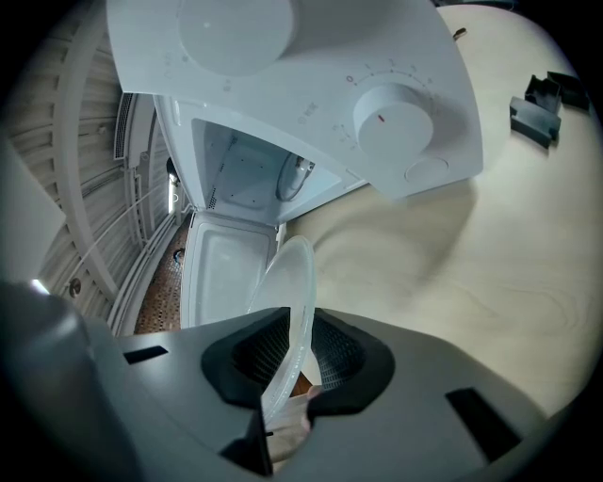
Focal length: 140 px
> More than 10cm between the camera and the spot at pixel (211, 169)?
Yes
